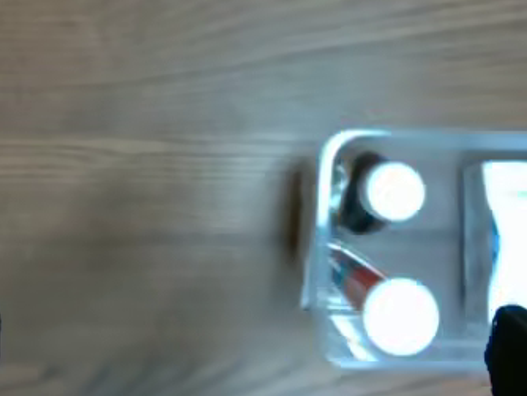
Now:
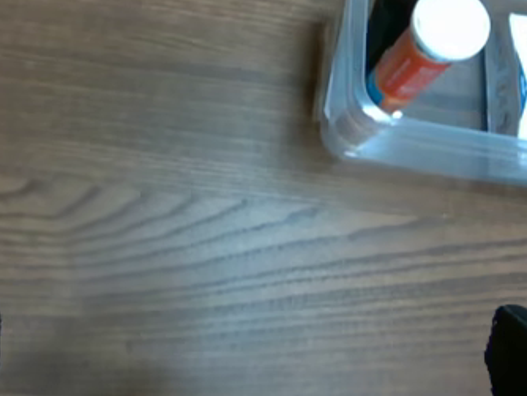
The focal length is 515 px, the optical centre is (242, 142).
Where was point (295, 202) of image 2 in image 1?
[284, 358]
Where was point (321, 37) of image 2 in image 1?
[299, 192]
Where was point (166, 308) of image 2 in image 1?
out of view
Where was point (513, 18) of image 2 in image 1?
[488, 166]
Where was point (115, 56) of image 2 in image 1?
[106, 236]
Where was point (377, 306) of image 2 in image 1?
out of view
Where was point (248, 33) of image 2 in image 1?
[229, 194]
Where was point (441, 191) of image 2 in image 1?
hidden
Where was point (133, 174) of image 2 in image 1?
[137, 350]
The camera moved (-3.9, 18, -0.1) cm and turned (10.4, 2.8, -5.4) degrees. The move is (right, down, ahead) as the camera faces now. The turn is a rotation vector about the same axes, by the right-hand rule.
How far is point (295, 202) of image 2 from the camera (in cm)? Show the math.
In image 1: (284, 358)
Lens distortion: small
Corrected for the turn = (284, 358) rotated by (-10.4, -2.8, 5.4) degrees = (234, 480)
Shift in y = 480 − 202 = 278 px
Pixels from centre = 480 − 142 = 338 px
Depth = (focal length × move down − pixels from centre × move ahead) ÷ shift = (515 × 18 − 338 × (-0.1)) ÷ 278 = (9270 − (-33.8)) ÷ 278 = 9303.8 ÷ 278 = 33.5 cm
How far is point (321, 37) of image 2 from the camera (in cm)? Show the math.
In image 1: (299, 192)
Lens distortion: small
Corrected for the turn = (299, 192) rotated by (-10.4, -2.8, 5.4) degrees = (266, 293)
Shift in y = 293 − 37 = 256 px
Pixels from centre = 293 − 142 = 151 px
Depth = (focal length × move down − pixels from centre × move ahead) ÷ shift = (515 × 18 − 151 × (-0.1)) ÷ 256 = (9270 − (-15.1)) ÷ 256 = 9285.1 ÷ 256 = 36.3 cm
